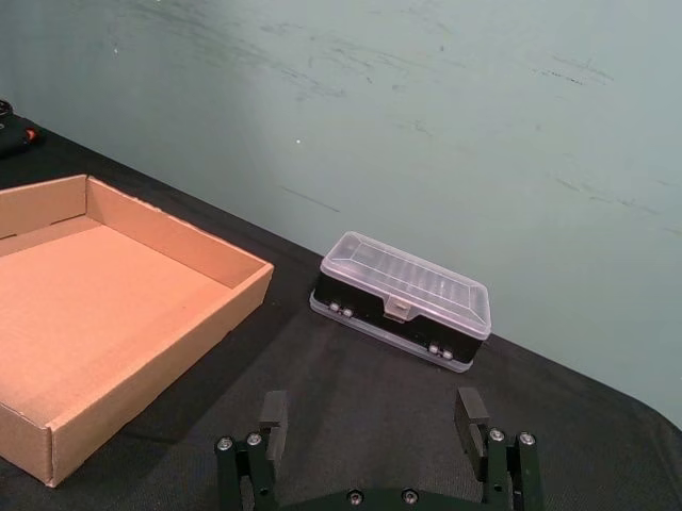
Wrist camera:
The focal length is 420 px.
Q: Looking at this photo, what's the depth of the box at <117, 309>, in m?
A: 0.300 meters.
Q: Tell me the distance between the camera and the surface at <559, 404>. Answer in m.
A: 0.377 meters.
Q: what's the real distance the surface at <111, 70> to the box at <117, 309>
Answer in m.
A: 0.693 meters.
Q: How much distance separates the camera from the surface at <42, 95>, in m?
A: 0.879 meters.
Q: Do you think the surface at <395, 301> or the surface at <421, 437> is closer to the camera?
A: The surface at <421, 437>.
